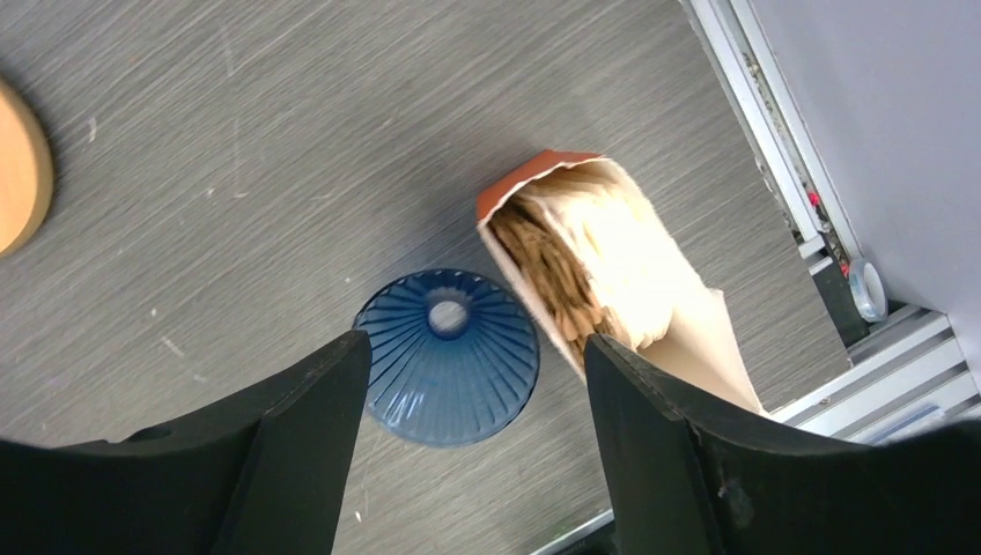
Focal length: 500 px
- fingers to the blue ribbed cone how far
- 17.5 cm
